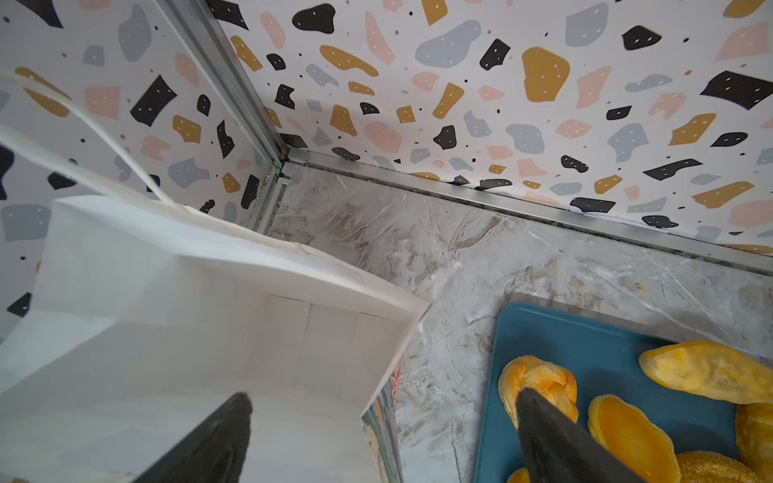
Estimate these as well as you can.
**Question:** my fingertips and the knotted roll seen at column 540, row 380, less than 45 centimetres apart?
**Answer:** Yes.

